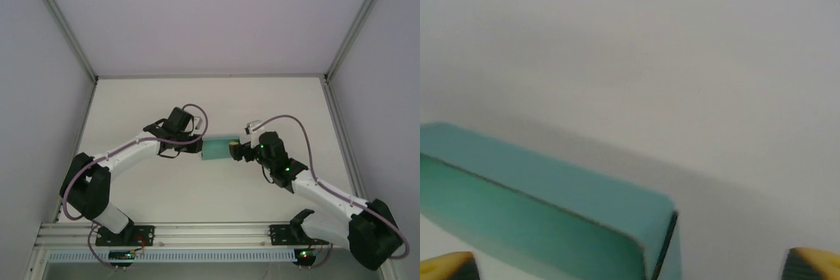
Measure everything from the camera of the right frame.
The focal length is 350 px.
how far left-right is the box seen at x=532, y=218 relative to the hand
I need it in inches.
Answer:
1.8 in left.
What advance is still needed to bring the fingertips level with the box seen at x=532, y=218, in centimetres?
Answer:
5.5 cm.
